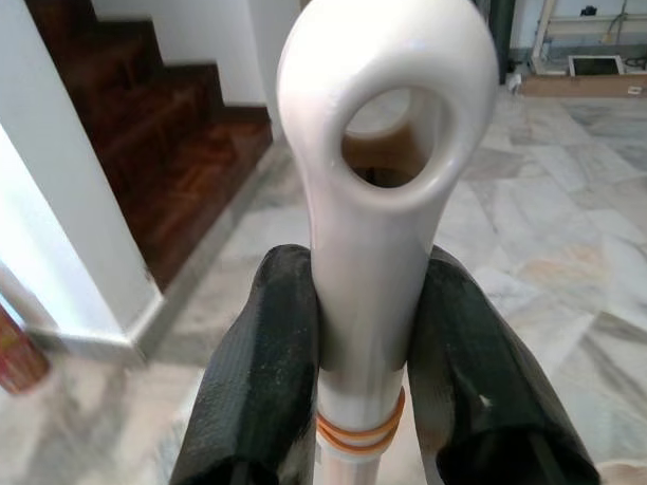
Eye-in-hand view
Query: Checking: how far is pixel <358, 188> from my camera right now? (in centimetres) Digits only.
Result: 6.1
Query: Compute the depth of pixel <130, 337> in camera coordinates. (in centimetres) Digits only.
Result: 99.7
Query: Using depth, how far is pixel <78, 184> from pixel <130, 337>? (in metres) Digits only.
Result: 0.372
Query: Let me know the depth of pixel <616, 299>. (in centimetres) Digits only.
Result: 107.4
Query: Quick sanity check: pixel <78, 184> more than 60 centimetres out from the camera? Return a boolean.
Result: true
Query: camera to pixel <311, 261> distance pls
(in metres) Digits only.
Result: 0.078
